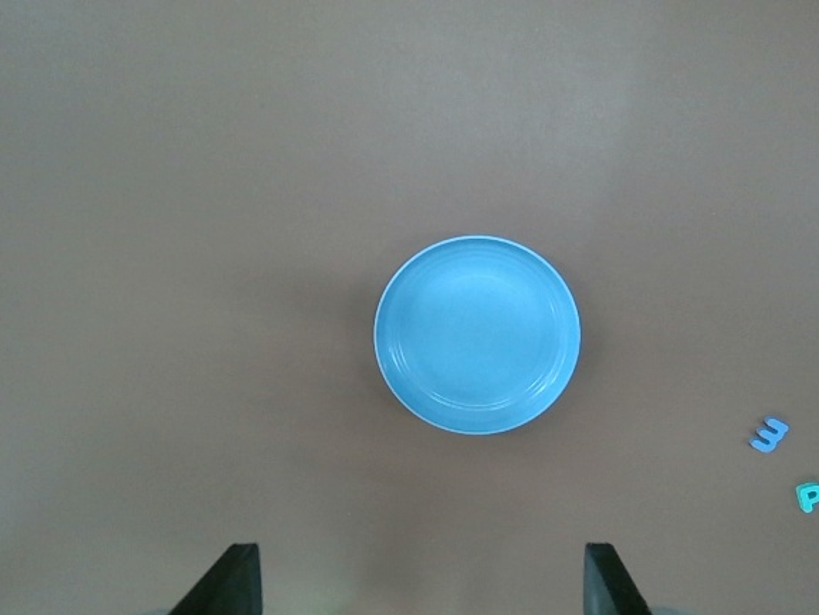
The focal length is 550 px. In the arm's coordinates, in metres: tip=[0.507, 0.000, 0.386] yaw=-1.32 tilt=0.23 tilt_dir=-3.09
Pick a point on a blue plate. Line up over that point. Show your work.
Blue plate: at (477, 323)
Where the gripper would land: (465, 286)
Error right in the picture: about 0.012 m
Error up in the picture: about -0.036 m
Picture right, in the arm's axes = (cos(yaw), sin(yaw)) = (cos(-1.32), sin(-1.32)) = (0.248, -0.969)
Picture up, in the arm's axes = (-sin(yaw), cos(yaw)) = (0.969, 0.248)
Move = error right * picture right + error up * picture up = 0.012 * (0.248, -0.969) + (-0.036) * (0.969, 0.248) = (-0.032, -0.021) m
Target = tip + move = (0.507, 0.000) + (-0.032, -0.021) = (0.475, -0.021) m
Distance to move = sqrt((-0.032)^2 + (-0.021)^2) = 0.038 m
Lined up already (within 0.02 m)? 0.038 >= 0.02, so no
